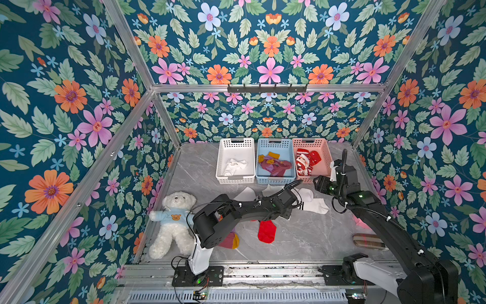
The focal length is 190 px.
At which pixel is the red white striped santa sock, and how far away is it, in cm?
(304, 168), 100.8 cm
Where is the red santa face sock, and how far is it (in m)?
(314, 157), 1.136 m
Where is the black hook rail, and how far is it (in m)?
(244, 90), 0.934 m
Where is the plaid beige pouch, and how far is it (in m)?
(360, 240), 0.809 m
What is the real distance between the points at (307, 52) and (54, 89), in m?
0.900
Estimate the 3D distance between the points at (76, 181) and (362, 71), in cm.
123.1
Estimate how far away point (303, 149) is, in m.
1.174
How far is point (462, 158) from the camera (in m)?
0.620
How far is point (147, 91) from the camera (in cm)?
92.9
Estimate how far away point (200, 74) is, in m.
0.904
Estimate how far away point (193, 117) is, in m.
1.098
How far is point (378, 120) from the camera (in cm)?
104.7
